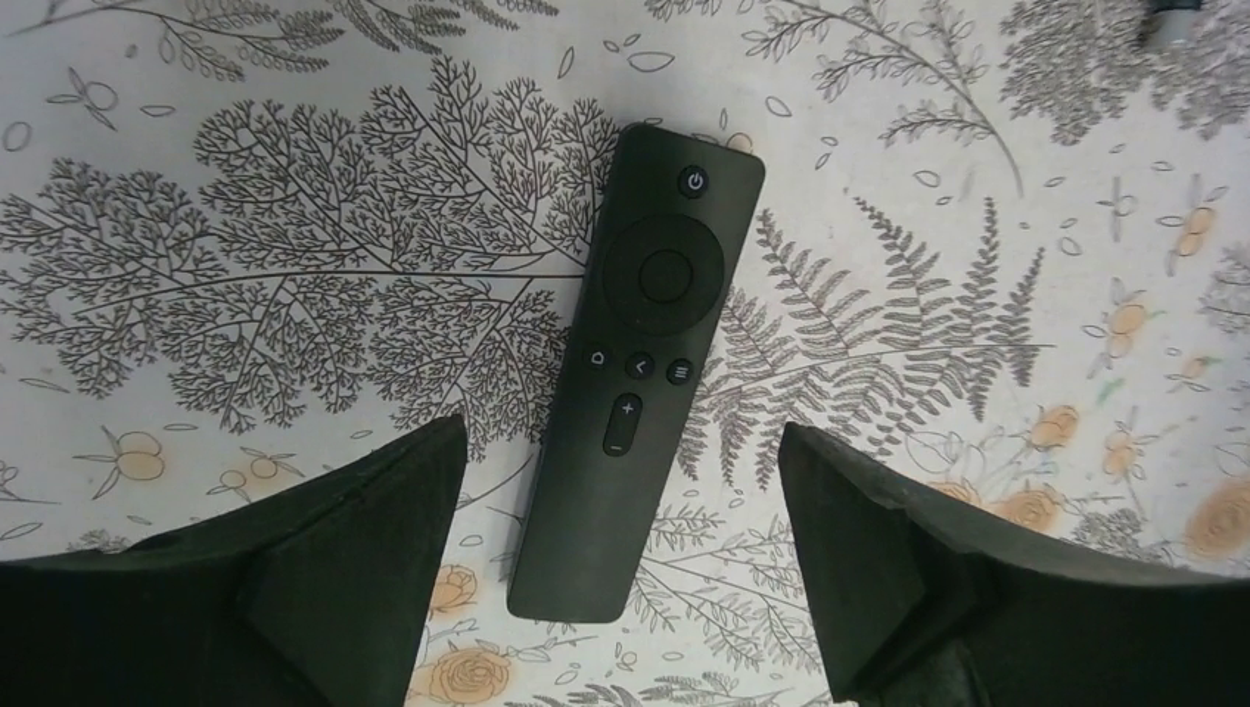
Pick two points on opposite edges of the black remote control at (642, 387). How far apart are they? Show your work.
Actual size ≈ 3.7 cm
Edges: (563, 365), (692, 402)
Size in the image = √((692 − 563)² + (402 − 365)²) = 134 px
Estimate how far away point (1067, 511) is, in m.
0.247
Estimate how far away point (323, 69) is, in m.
0.144
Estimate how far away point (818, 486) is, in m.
0.117
